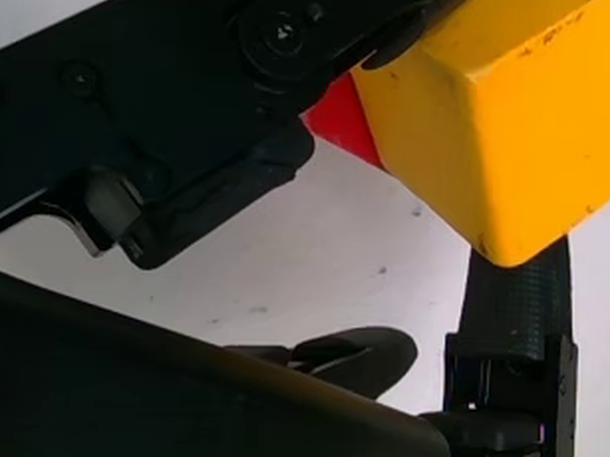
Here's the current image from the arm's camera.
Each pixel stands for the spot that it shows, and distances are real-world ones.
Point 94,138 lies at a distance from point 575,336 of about 0.349 meters.
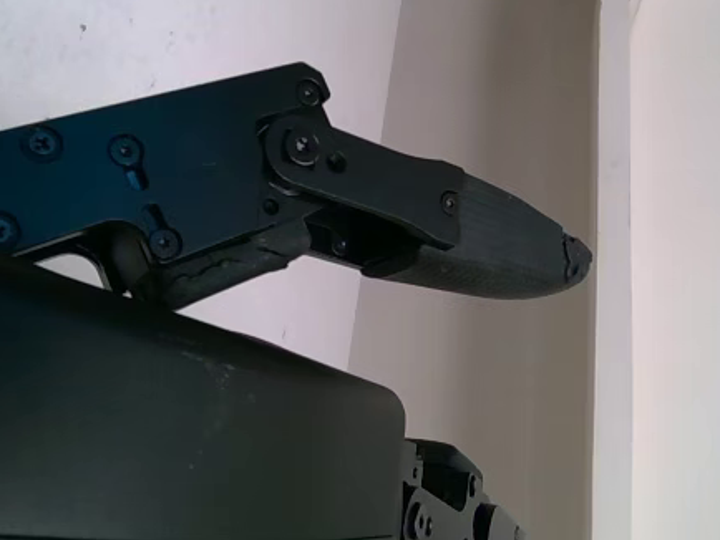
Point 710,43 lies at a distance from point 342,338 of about 0.649 meters.
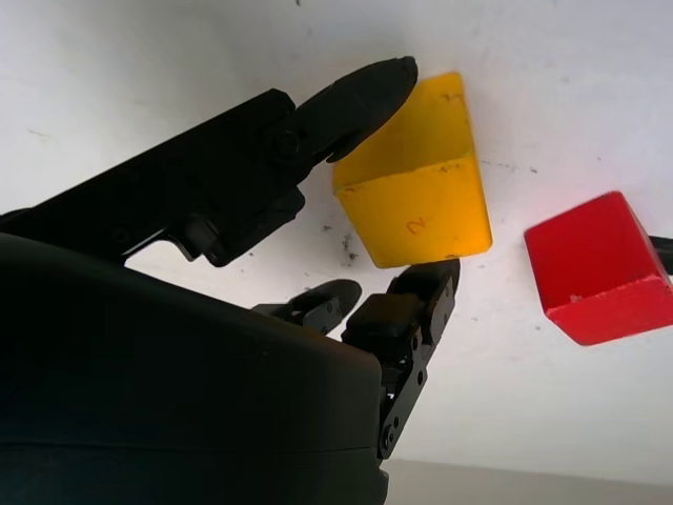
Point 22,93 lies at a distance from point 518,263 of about 0.262 meters.
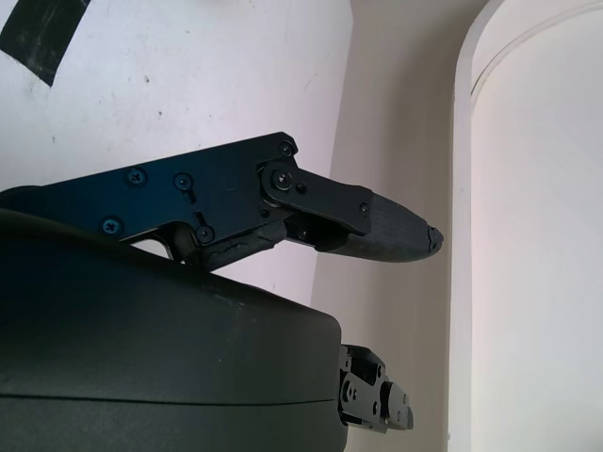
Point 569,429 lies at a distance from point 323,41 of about 0.872 meters.
